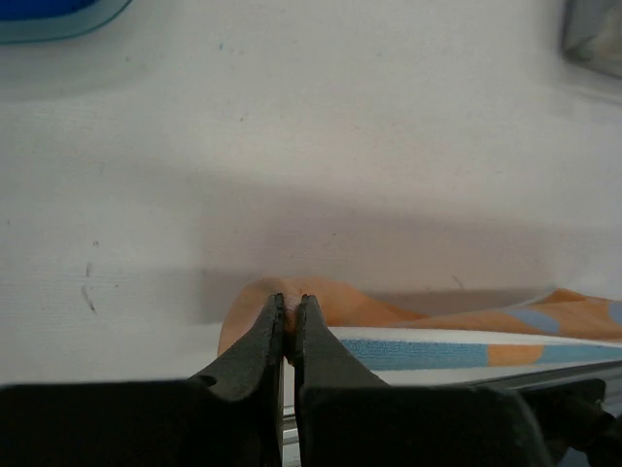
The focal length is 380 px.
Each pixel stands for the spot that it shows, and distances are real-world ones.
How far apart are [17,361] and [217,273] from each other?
17.3 cm

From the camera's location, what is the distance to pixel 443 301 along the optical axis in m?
0.460

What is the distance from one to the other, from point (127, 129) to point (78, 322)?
6.61 inches

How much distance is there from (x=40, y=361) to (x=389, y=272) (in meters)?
0.337

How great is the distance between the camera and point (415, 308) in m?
0.446

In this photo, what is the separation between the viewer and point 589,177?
0.524 metres

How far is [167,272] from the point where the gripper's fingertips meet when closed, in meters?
0.229

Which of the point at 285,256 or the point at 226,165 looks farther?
the point at 285,256

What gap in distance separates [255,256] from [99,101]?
18.4cm

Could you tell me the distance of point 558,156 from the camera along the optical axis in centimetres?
49.6

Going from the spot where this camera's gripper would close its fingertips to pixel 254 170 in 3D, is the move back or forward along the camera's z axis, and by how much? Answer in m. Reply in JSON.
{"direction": "forward", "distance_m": 0.206}

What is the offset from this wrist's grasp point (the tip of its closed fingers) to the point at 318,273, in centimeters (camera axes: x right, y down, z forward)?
(0.9, 1.4, 24.5)

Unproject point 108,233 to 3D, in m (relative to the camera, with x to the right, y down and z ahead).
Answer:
(-0.177, -0.003, 0.318)

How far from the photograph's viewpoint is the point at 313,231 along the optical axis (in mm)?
385

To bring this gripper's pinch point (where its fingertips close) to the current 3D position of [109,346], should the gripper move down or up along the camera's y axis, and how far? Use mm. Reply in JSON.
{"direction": "down", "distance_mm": 72}

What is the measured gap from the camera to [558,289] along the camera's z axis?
1.748 feet

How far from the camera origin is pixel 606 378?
597 mm

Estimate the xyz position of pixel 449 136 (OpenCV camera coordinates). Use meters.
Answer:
(0.150, -0.113, 0.428)

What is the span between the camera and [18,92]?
282mm

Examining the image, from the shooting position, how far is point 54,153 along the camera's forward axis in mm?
296

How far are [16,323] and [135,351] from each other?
0.307ft

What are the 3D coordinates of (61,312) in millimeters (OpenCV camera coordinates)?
(-214, 64, 313)

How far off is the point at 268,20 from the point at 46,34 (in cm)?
18.1

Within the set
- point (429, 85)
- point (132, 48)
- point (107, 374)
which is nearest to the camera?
point (132, 48)

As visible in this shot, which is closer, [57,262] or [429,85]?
[57,262]

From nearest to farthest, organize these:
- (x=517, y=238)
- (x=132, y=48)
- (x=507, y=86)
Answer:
(x=132, y=48) → (x=507, y=86) → (x=517, y=238)
